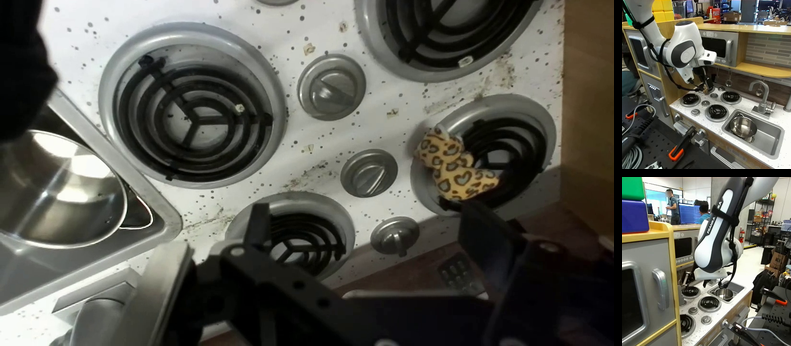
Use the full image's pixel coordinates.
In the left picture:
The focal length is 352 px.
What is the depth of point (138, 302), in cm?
8.8
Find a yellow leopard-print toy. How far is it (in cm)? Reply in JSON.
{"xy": [453, 166], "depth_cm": 27.5}
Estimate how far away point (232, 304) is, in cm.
10.1
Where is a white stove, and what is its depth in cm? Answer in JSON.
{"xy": [407, 100], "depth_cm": 28.9}
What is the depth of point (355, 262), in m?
0.403
